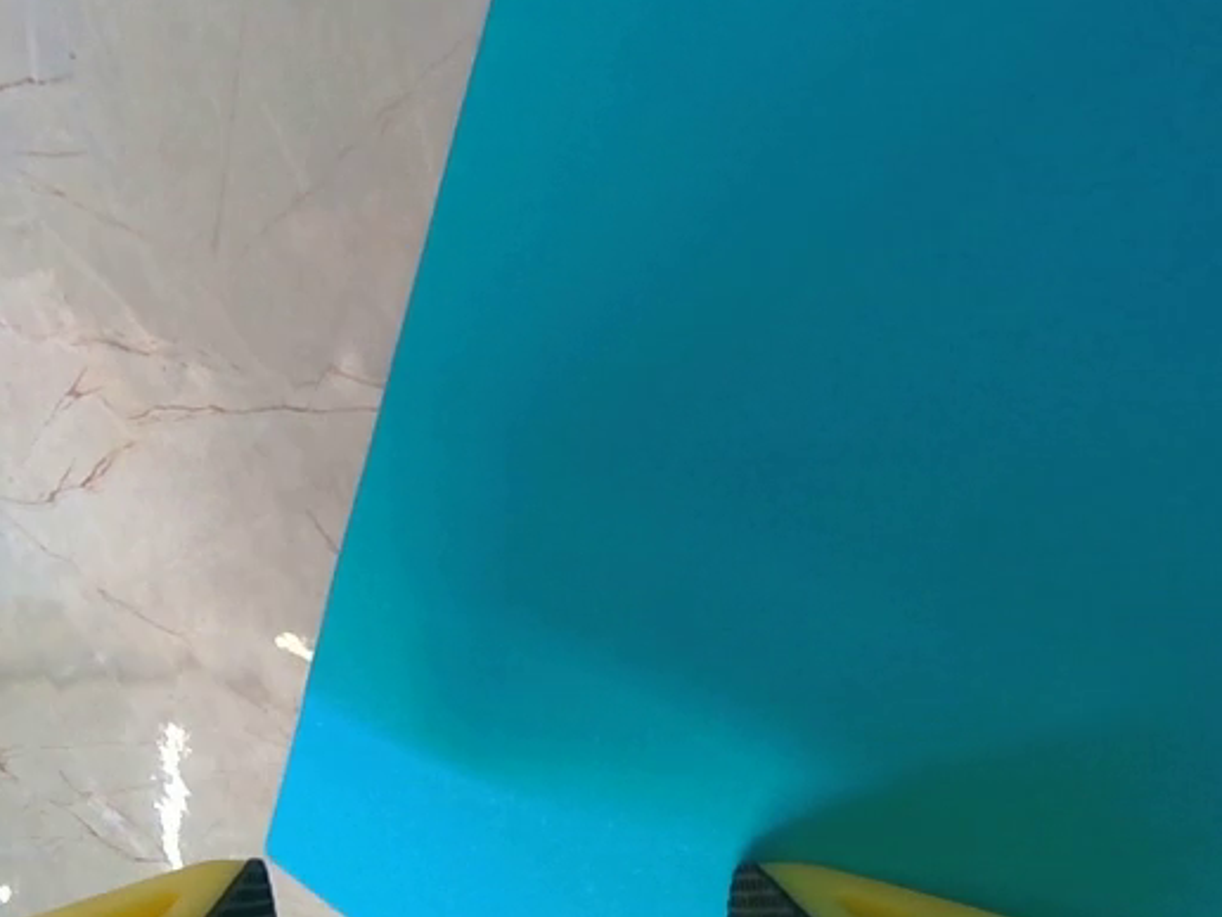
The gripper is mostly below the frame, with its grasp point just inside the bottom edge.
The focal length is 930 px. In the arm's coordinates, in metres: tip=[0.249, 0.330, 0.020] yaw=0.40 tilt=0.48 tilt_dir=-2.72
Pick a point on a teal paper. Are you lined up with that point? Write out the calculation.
Teal paper: pixel (806, 517)
Spot straight below the gripper: (553, 837)
Gap right in the picture ≈ 0.021 m
Gap up in the picture ≈ 0.043 m
Picture right, in the arm's axes = (cos(yaw), sin(yaw)) = (cos(0.40), sin(0.40)) = (0.921, 0.389)
Picture up, in the arm's axes = (-sin(yaw), cos(yaw)) = (-0.389, 0.921)
Move = gap right × picture right + gap up × picture up = 0.021 × (0.921, 0.389) + 0.043 × (-0.389, 0.921) = (0.003, 0.048) m
New position = tip + move = (0.249, 0.330) + (0.003, 0.048) = (0.252, 0.378) m
Length of the move = √(0.003² + 0.048²) = 0.048 m
Lined up (within 0.02 m)? 0.048 ≥ 0.02, so no
